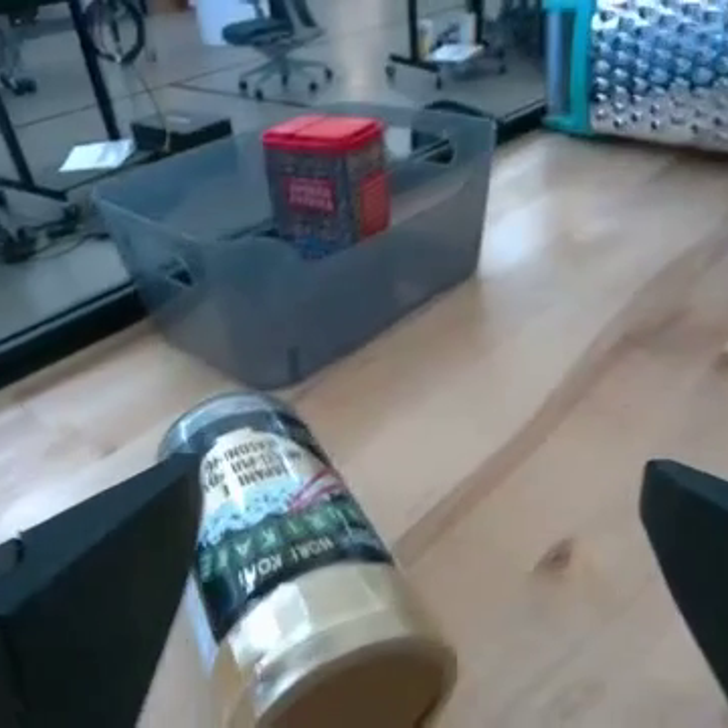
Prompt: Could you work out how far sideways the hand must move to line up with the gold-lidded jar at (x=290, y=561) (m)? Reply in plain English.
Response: Centering the tool tip on the gold-lidded jar at (x=290, y=561) calls for a sideways translation of 0.029 m left.

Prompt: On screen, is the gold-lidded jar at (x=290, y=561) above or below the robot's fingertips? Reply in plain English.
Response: The gold-lidded jar at (x=290, y=561) appears below the robot's fingertips in the image.

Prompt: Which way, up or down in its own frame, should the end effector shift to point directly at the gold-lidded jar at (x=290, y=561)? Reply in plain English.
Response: To aim directly at the gold-lidded jar at (x=290, y=561), the end effector must shift, in its own frame, down.

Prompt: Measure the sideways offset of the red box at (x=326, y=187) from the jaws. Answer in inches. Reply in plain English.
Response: Centering the tool tip on the red box at (x=326, y=187) calls for a sideways translation of 1.3 in left.

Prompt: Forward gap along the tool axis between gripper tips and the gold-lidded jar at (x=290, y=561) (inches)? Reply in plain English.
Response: The approach-axis offset between the TCP and the gold-lidded jar at (x=290, y=561) is 1.5 in.

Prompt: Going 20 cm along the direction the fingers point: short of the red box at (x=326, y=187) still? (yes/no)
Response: yes

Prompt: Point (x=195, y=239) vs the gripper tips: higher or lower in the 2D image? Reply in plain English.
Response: In the 2D image, point (x=195, y=239) appears higher than the gripper tips.

